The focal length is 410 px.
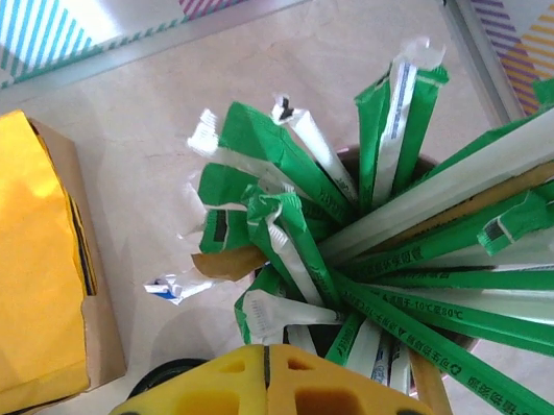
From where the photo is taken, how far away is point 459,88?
34.9 cm

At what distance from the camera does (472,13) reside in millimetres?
374

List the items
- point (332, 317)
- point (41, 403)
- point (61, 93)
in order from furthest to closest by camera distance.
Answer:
point (61, 93) → point (41, 403) → point (332, 317)

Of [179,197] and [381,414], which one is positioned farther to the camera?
[179,197]

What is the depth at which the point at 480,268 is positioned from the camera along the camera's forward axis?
0.555 ft

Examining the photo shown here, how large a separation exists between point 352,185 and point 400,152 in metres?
0.034

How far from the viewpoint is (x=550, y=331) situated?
0.439 feet

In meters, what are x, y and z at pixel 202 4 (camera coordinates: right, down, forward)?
(-0.069, -0.189, 0.380)

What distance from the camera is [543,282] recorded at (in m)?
0.133

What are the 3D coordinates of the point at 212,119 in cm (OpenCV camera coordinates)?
(-1.9, -2.6, 12.0)

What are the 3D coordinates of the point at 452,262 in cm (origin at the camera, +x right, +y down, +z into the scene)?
(7.3, 2.3, 17.4)

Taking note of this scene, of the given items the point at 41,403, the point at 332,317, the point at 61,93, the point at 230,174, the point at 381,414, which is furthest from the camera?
the point at 61,93

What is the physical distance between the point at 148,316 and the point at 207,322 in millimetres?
49

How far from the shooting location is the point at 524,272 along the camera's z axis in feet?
0.461

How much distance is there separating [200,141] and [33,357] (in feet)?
0.865

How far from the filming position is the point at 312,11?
0.367m

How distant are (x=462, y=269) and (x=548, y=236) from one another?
1.88 inches

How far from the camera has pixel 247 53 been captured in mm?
364

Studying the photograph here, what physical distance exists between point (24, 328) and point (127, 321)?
74 mm

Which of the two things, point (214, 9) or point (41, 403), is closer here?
point (41, 403)

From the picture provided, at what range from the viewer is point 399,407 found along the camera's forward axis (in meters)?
0.063

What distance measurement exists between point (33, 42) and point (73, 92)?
0.051 metres

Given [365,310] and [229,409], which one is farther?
[365,310]
